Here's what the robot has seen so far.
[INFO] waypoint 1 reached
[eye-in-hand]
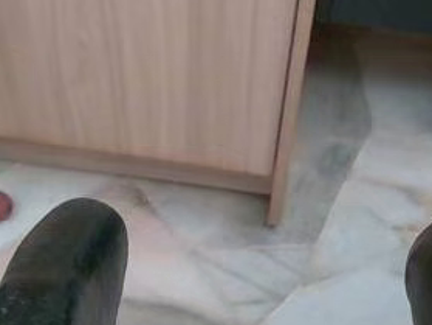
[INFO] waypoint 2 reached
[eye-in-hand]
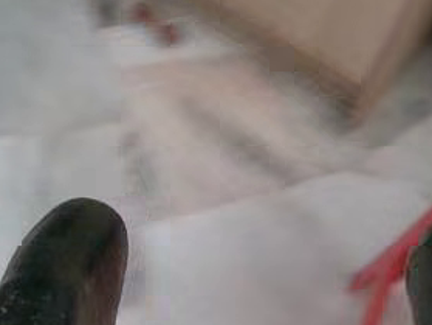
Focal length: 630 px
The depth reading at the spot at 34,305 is 6.7 centimeters.
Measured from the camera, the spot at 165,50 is 114.3 centimeters away.
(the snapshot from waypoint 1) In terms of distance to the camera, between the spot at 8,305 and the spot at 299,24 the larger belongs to the spot at 299,24.
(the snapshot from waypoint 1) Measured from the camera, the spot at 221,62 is 69.2 centimeters away.
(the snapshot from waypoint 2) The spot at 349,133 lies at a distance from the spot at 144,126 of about 35.7 centimeters.
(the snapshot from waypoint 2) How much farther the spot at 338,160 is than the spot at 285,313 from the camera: 20.2 centimeters.
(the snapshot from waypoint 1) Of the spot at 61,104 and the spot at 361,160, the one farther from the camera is the spot at 361,160.
